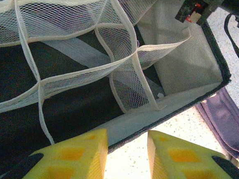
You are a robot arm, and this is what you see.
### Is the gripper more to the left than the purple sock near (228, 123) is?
Yes.

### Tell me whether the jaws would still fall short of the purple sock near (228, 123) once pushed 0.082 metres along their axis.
Yes.

